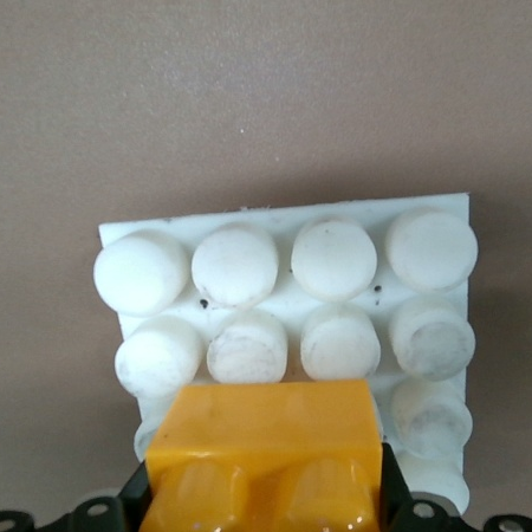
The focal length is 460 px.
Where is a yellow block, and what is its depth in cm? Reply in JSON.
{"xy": [273, 464], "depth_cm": 12.0}
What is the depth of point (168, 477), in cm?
12.0
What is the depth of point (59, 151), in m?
0.157
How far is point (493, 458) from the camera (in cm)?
19.7
